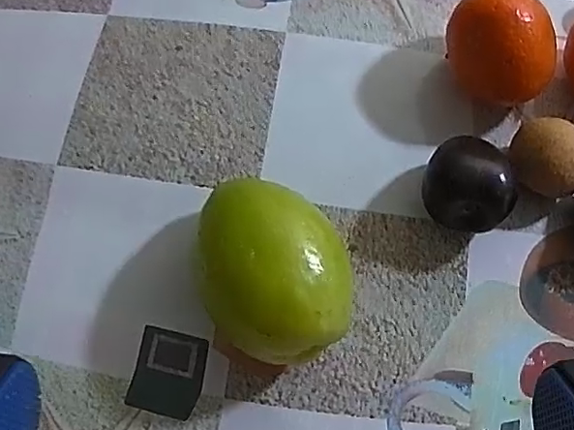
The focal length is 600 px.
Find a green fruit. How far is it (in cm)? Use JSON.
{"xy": [273, 270], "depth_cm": 13.9}
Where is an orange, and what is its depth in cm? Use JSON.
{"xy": [499, 38], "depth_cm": 16.5}
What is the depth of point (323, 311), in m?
0.14
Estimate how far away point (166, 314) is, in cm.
16.8
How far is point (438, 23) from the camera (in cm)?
20.7
